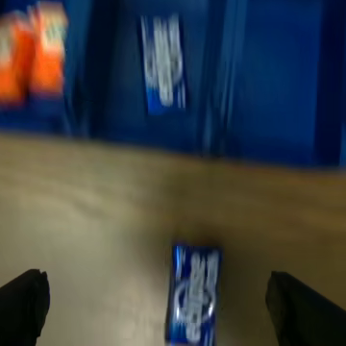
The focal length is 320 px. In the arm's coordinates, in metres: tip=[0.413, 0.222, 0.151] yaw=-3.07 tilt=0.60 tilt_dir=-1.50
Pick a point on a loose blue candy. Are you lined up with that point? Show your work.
Loose blue candy: at (194, 292)
Spot straight below the gripper: (162, 233)
Offset right in the picture ~ 0.025 m
Offset up in the picture ~ -0.040 m
Picture right, in the arm's axes = (cos(yaw), sin(yaw)) = (cos(-3.07), sin(-3.07)) = (-0.997, -0.072)
Picture up, in the arm's axes = (-sin(yaw), cos(yaw)) = (0.072, -0.997)
Move = offset right * picture right + offset up * picture up = 0.025 * (-0.997, -0.072) + (-0.040) * (0.072, -0.997) = (-0.028, 0.038) m
New position = tip + move = (0.413, 0.222) + (-0.028, 0.038) = (0.385, 0.260) m
Length of the move = sqrt((-0.028)**2 + 0.038**2) = 0.047 m
Lined up (within 0.02 m)? 0.047 >= 0.02, so no
